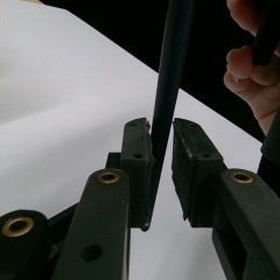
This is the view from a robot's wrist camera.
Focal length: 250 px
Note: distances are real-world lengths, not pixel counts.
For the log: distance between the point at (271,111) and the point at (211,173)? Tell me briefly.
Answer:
About 12.7 centimetres.
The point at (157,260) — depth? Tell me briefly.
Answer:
It's about 19.1 centimetres away.
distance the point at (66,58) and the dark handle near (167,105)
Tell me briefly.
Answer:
Roughly 31.8 centimetres.
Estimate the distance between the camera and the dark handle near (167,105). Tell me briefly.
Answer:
I'd estimate 9.6 centimetres.
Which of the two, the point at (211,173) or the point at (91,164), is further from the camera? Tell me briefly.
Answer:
Looks like the point at (91,164).
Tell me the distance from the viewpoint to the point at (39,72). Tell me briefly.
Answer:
The depth is 31.3 centimetres.
